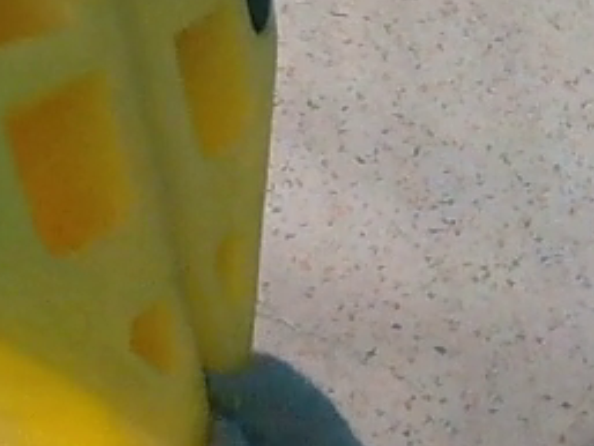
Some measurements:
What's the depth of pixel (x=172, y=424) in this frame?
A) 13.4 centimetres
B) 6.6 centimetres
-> B) 6.6 centimetres
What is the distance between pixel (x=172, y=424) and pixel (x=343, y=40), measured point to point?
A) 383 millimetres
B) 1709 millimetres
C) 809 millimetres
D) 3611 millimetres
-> A) 383 millimetres
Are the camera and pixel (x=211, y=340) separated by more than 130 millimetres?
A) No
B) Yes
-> A) No
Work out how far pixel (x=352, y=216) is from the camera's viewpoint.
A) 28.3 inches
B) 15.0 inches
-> B) 15.0 inches
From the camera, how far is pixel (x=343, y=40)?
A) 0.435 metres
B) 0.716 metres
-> A) 0.435 metres
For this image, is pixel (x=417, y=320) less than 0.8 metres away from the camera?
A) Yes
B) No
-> A) Yes
